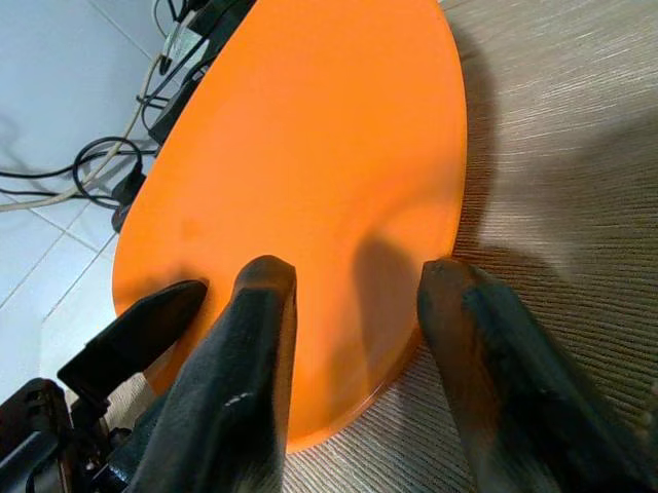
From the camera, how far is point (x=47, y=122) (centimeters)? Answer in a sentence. The distance between the lens and point (x=47, y=122) is 57.0 centimeters.
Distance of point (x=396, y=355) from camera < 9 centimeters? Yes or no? no
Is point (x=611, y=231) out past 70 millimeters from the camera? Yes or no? yes
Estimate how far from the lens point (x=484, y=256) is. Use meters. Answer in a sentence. Relative to the camera, point (x=484, y=256) sits at a depth of 0.117 meters.
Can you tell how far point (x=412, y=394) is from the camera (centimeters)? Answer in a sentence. Along the camera's viewing axis, point (x=412, y=394) is 10.8 centimeters out.
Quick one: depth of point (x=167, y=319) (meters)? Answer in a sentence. Point (x=167, y=319) lies at roughly 0.211 meters from the camera.
